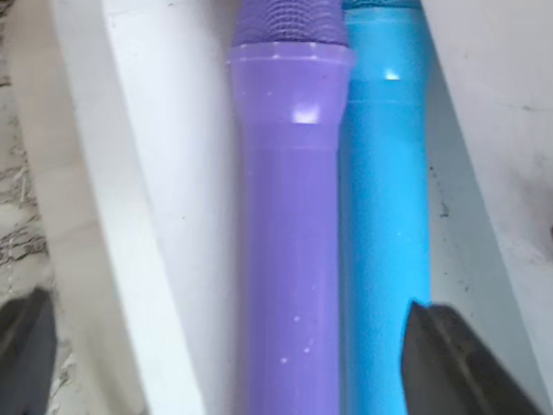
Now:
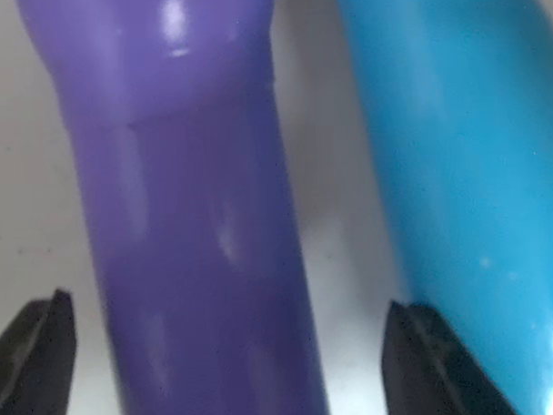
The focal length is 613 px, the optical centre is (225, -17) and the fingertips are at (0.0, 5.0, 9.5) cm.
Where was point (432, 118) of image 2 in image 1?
[383, 173]
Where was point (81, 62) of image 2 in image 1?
[277, 119]
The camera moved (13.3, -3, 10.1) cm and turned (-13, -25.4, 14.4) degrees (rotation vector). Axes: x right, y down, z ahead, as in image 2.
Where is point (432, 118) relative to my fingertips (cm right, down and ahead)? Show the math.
Same point in image 1: (383, 173)
Lens distortion: small
Without the rotation = (383, 173) rotated by (13, 25.4, -14.4) degrees = (758, -36)
Shift in x = 758 - 432 = 326 px
Pixels from centre = 758 - 225 = 533 px
Depth = (focal length * move right - pixels from centre * move ahead) / shift = (613 * 13.3 - 533 * 10.1) / 326 = (8152.9 - 5383.3) / 326 = 2769.6 / 326 = 8.5 cm
Right of the camera = (x - centre x) * depth / focal length = (432 - 225) * 8.5 / 613 = 2.9 cm
Down from the camera = (y - centre y) * depth / focal length = (118 - (-17)) * 8.5 / 613 = 1.9 cm
Offset = (right, down, depth) - fingertips = (2.9, 1.9, 8.5) - (0.0, 5.0, 9.5) = (2.9, -3.1, -1.0) cm
If I closed now, would that point be between the fingertips? no
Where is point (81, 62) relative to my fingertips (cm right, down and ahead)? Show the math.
Same point in image 1: (277, 119)
Lens distortion: small
Without the rotation = (277, 119) rotated by (13, 25.4, -14.4) degrees = (596, -70)
Shift in x = 596 - 81 = 515 px
Pixels from centre = 596 - 225 = 371 px
Depth = (focal length * move right - pixels from centre * move ahead) / shift = (613 * 13.3 - 371 * 10.1) / 515 = (8152.9 - 3747.1) / 515 = 4405.8 / 515 = 8.6 cm
Right of the camera = (x - centre x) * depth / focal length = (81 - 225) * 8.6 / 613 = -2.0 cm
Down from the camera = (y - centre y) * depth / focal length = (62 - (-17)) * 8.6 / 613 = 1.1 cm
Offset = (right, down, depth) - fingertips = (-2.0, 1.1, 8.6) - (0.0, 5.0, 9.5) = (-2.0, -3.9, -0.9) cm
If I closed now, would that point be between the fingertips? no
